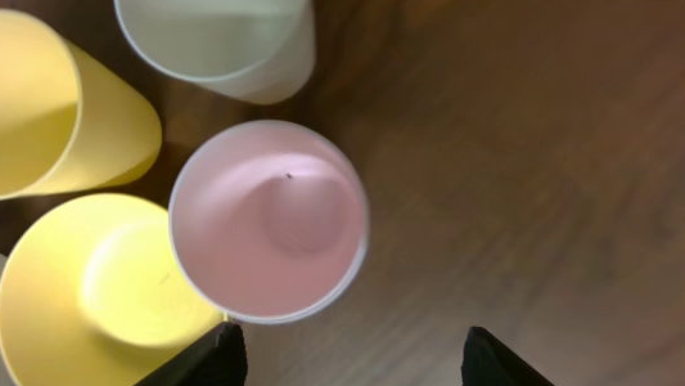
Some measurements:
### What is the distance between the camera and pixel (392, 104)? In centimeters, please.
23.6 cm

### does the pink cup located at (267, 221) exceed 10 cm in distance from the camera
Yes

### Please give distance of the yellow bowl located at (103, 292) from the pink cup located at (267, 221). In centimeters, please.
11.0 cm

### distance camera pixel (609, 198)
In centimeters, please.
22.3 cm

### When you look at this photo, can you tell me which of the two, the yellow bowl located at (103, 292) or pixel (13, 21), is positioned farther away from the camera that took it?
The yellow bowl located at (103, 292)

